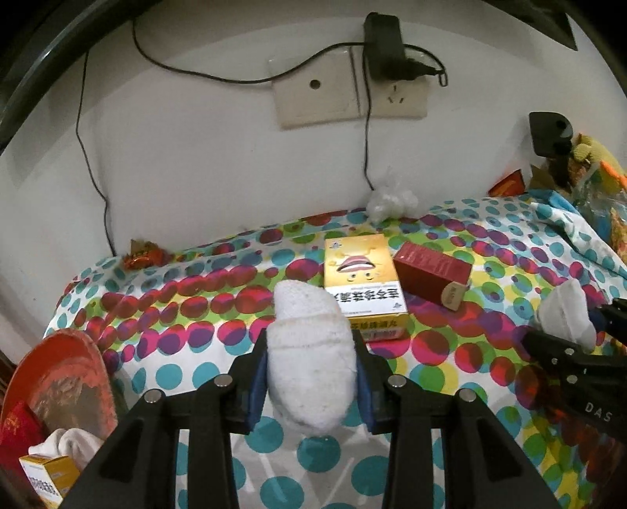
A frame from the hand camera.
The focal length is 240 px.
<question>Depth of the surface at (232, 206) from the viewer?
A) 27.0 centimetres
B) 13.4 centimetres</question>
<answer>A</answer>
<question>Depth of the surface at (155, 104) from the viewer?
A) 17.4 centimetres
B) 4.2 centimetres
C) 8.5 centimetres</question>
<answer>A</answer>
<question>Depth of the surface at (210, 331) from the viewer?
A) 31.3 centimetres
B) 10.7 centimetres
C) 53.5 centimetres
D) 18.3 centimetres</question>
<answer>D</answer>
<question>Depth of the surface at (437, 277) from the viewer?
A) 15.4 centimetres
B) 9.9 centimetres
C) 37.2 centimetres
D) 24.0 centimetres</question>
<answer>A</answer>
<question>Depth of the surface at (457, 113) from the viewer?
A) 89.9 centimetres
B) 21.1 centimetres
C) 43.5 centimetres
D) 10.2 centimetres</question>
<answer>B</answer>
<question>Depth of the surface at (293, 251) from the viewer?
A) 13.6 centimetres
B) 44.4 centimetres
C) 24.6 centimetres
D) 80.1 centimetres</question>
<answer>C</answer>
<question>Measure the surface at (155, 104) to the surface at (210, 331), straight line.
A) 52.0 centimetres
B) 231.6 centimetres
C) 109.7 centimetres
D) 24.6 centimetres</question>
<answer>D</answer>
